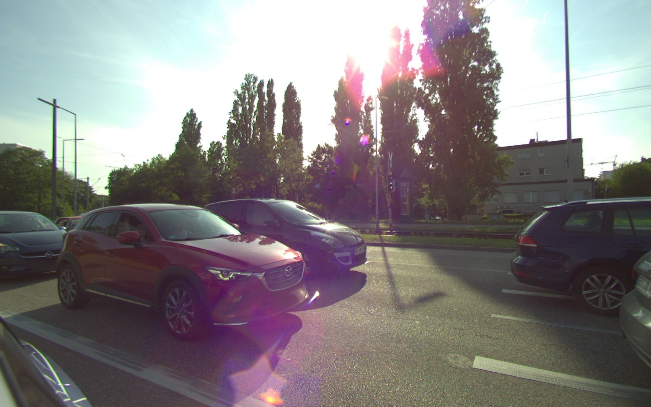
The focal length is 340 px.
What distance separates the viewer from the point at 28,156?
2416 inches

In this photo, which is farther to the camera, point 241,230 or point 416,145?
point 416,145

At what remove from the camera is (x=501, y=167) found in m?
36.8

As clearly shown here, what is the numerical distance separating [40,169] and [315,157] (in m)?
50.8

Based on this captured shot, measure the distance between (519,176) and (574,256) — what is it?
199 feet

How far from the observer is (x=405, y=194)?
33.2 meters

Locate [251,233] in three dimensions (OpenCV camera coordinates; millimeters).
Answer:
(-976, 424, 4756)

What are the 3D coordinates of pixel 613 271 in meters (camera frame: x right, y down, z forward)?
(3.64, 0.84, 4.20)

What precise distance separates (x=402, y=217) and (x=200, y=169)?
2969cm

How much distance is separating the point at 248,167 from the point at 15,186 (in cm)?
5132

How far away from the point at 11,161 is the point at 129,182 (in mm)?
21077

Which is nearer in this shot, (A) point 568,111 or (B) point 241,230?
(B) point 241,230

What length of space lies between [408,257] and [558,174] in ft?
187

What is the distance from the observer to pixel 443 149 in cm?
3706

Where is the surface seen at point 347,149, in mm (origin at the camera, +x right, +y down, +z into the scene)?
(4030, -7705, 50272)

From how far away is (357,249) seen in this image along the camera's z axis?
6.75m

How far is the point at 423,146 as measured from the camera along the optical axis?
4031cm

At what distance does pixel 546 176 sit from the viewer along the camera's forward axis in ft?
179

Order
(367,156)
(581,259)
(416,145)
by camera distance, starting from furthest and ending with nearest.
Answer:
(367,156), (416,145), (581,259)

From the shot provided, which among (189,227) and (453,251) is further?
(453,251)

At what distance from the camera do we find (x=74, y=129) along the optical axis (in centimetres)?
2534

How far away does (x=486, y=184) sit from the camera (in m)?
37.9

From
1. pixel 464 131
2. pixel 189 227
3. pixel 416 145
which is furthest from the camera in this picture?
pixel 416 145
